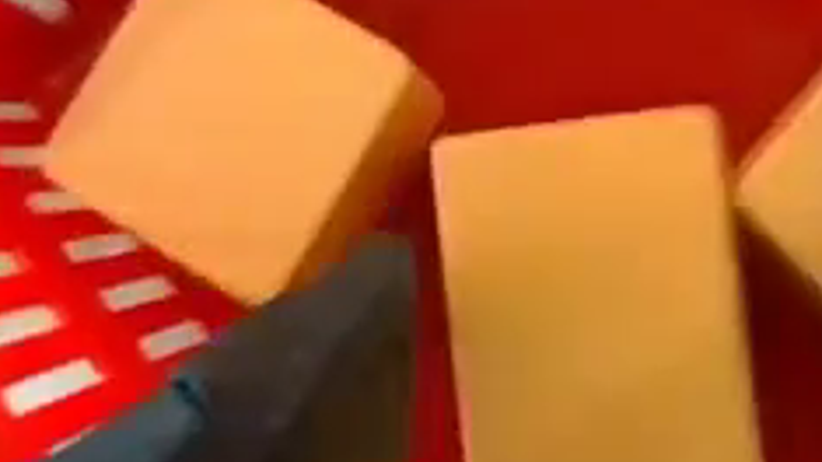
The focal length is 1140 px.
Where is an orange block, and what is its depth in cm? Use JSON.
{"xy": [253, 117], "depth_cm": 11.8}
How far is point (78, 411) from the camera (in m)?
0.114
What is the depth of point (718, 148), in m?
0.112
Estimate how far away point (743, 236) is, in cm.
11.6
